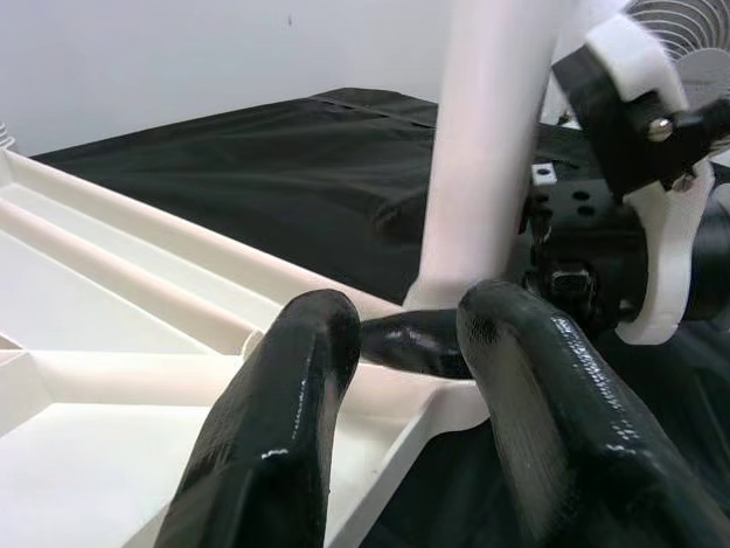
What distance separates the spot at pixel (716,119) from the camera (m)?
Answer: 0.127 metres
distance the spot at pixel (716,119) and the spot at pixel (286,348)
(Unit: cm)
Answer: 13.3 centimetres
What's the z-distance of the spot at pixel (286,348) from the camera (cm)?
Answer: 7.0 centimetres
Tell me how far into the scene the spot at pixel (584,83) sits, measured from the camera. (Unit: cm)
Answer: 13.2 centimetres
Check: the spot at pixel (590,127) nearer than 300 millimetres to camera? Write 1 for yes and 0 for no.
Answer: 1
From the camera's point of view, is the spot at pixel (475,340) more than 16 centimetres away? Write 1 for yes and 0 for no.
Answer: 0
